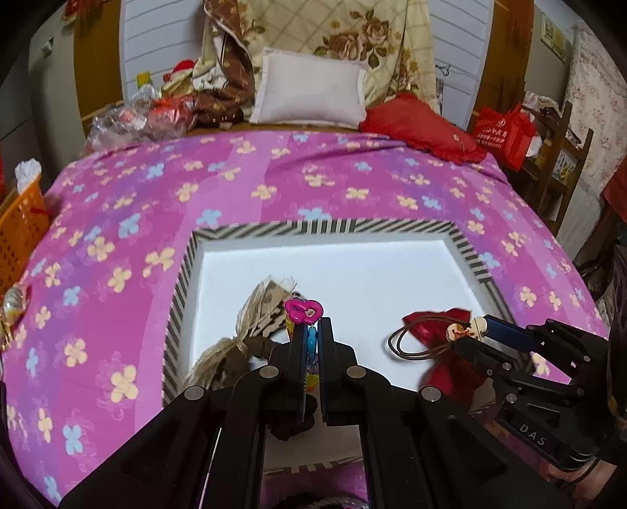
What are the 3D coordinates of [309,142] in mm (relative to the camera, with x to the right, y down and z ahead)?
(-10, -266, 484)

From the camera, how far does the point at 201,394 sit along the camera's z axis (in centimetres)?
6.4

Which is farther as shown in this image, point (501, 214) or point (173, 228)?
point (501, 214)

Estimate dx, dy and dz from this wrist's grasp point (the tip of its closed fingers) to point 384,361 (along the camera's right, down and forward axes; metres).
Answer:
(0.063, 0.052, 0.065)

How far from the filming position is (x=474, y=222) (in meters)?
0.364

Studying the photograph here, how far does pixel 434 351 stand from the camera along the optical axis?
0.624 feet

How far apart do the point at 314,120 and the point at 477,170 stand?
1.802 ft

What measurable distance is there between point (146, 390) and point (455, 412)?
0.225 metres

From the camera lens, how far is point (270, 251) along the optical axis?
267 millimetres

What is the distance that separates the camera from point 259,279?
0.795 feet

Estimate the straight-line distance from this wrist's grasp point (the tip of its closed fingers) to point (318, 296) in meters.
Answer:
0.105

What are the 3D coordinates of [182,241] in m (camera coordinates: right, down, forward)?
(-0.167, -0.027, 0.273)

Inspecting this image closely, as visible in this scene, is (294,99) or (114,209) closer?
(114,209)

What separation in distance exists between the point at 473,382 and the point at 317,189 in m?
0.338

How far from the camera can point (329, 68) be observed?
0.695 m

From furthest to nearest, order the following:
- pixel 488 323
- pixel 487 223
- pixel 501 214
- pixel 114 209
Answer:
pixel 501 214 > pixel 487 223 > pixel 114 209 > pixel 488 323

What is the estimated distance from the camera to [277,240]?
26.5 cm

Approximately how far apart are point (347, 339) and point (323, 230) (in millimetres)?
122

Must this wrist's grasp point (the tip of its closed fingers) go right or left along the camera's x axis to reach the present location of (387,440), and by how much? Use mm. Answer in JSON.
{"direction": "right", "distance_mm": 19}

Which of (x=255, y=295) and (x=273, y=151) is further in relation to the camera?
(x=273, y=151)

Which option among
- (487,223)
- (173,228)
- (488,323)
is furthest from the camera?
(487,223)

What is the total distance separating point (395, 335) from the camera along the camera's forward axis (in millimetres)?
213

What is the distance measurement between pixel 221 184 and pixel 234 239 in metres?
0.149

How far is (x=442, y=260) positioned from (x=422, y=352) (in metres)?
0.142

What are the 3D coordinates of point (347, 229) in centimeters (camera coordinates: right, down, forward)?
(3.8, -3.8, 27.2)

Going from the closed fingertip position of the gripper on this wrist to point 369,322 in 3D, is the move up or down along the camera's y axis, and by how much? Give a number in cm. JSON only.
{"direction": "down", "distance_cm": 2.2}

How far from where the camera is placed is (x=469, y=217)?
0.372m
